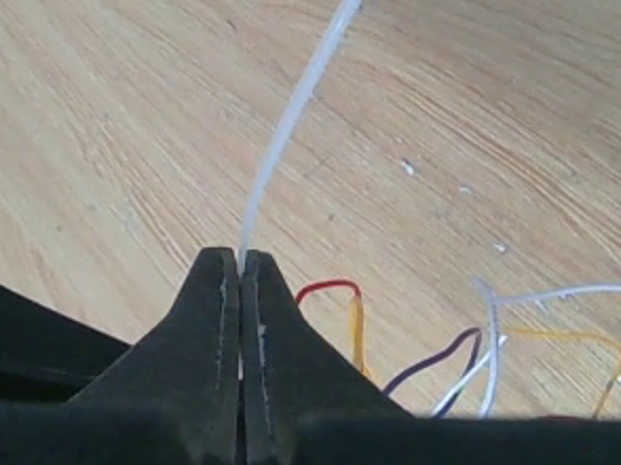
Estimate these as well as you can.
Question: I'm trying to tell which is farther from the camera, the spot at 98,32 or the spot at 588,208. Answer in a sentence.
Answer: The spot at 98,32 is the farther one.

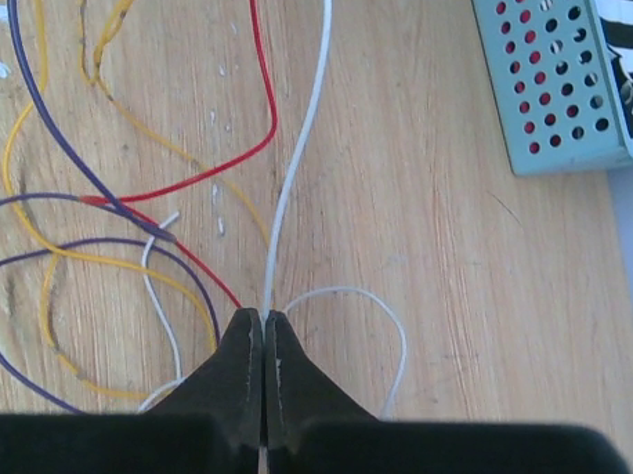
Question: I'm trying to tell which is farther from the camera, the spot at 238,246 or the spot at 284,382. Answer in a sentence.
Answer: The spot at 238,246 is the farther one.

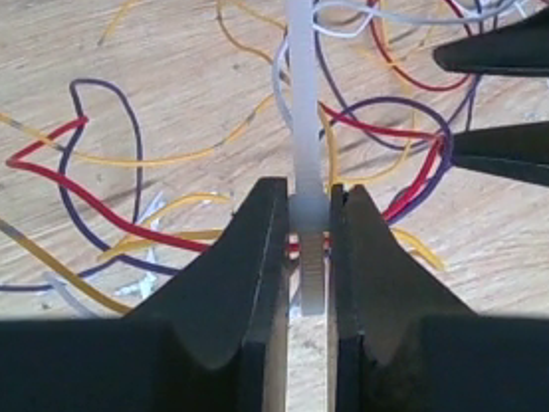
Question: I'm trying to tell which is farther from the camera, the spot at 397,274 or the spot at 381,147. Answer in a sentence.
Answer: The spot at 381,147 is the farther one.

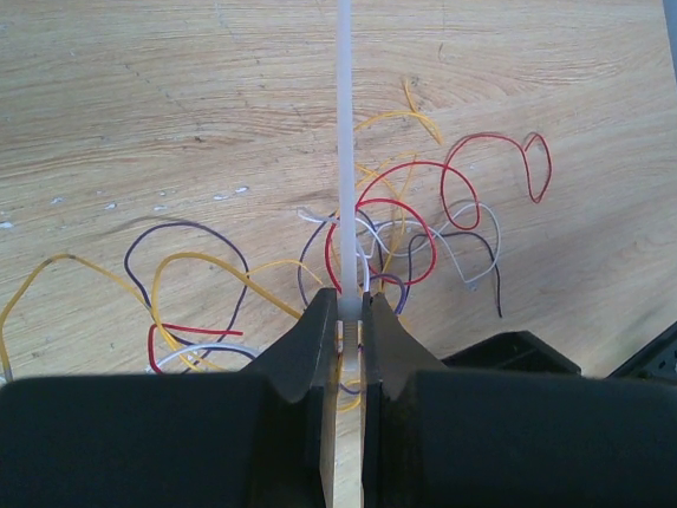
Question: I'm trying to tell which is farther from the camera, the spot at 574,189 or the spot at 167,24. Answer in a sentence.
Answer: The spot at 574,189 is the farther one.

